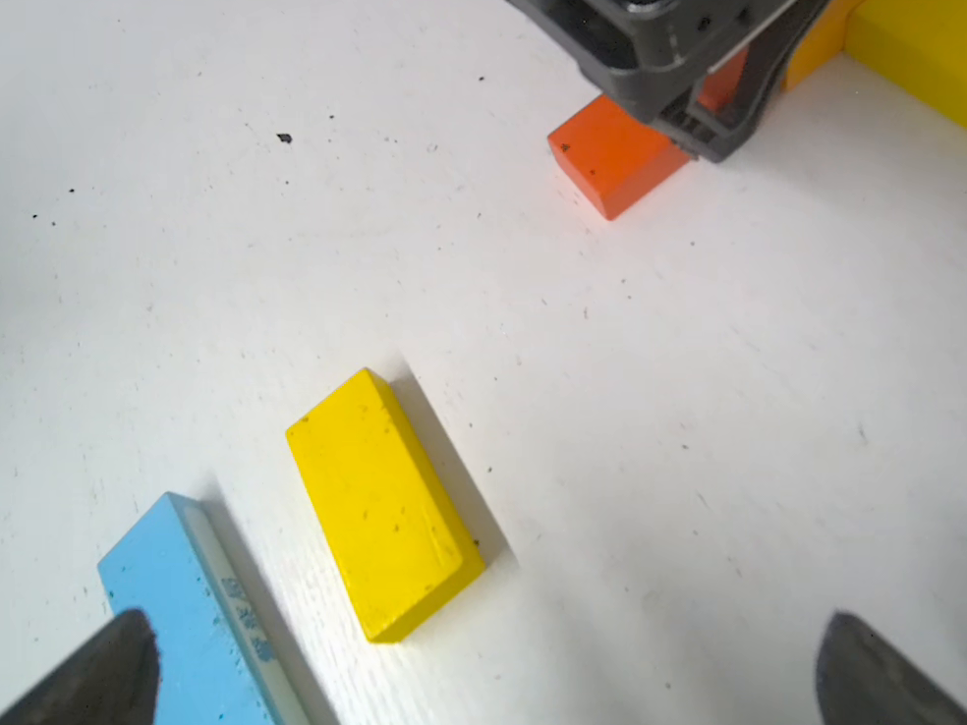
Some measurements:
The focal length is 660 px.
Q1. What's the loose yellow block near x=384, y=504's width?
A1. 33 mm.

Q2. Estimate the physical length of the loose yellow block near x=384, y=504 from the picture.
A2. 61 mm.

Q3. Need depth of the loose yellow block near x=384, y=504 from the camera.
A3. 169 mm.

